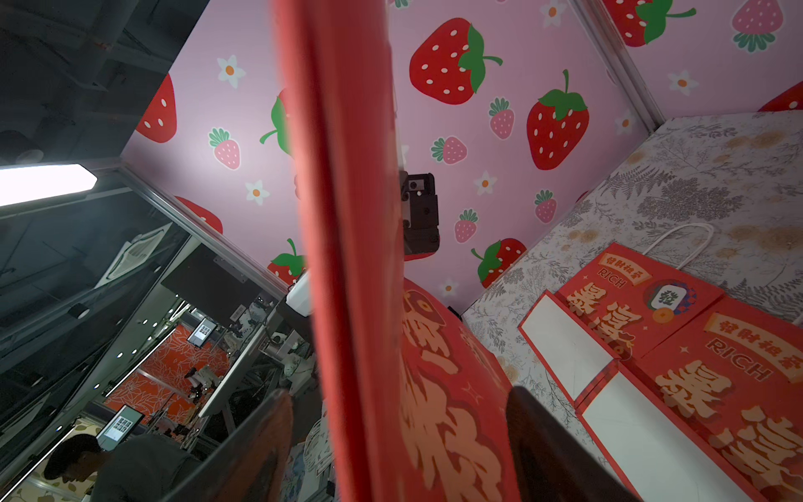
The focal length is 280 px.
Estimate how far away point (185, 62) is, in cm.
64.2
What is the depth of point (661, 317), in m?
0.445
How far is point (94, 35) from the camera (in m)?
1.764
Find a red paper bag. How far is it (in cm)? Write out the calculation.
Pixel: (634, 298)
Endpoints: (603, 252), (673, 332)
Size in pixels = √((673 − 603)² + (332 − 252)²) = 106 px
Actual size ≈ 19.7 cm
Distance from the camera = focal length × actual size ÷ size in pixels = 280 × 19.7 ÷ 106 = 52.0 cm
